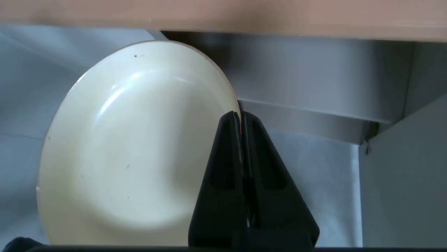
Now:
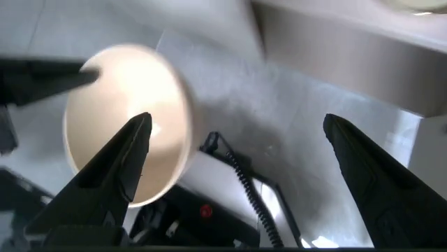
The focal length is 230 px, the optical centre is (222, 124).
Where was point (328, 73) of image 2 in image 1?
[291, 126]
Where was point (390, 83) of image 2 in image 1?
[332, 127]
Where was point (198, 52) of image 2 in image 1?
hidden
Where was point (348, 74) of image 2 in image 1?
[304, 125]
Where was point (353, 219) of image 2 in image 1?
[340, 233]
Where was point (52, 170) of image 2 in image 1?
hidden
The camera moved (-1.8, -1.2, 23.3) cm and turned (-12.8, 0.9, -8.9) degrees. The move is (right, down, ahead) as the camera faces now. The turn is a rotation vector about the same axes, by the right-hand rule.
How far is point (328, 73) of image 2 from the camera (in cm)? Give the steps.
Match in image 1: (291, 126)
Lens distortion: small
With the camera's turn undone = (291, 126) rotated by (12.8, -0.9, 8.9) degrees = (291, 85)
Shift in x = 291 − 328 = -37 px
Pixels from centre = 291 − 222 = 69 px
Depth = (focal length × move right − pixels from centre × move ahead) / shift = (230 × (-1.8) − 69 × 23.3) / (-37) = (-414 − 1607.7) / (-37) = -2021.7 / (-37) = 54.6 cm
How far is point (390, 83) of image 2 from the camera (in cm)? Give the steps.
Match in image 1: (332, 127)
Lens distortion: small
With the camera's turn undone = (332, 127) rotated by (12.8, -0.9, 8.9) degrees = (331, 92)
Shift in x = 331 − 390 = -59 px
Pixels from centre = 331 − 222 = 109 px
Depth = (focal length × move right − pixels from centre × move ahead) / shift = (230 × (-1.8) − 109 × 23.3) / (-59) = (-414 − 2539.7) / (-59) = -2953.7 / (-59) = 50.1 cm
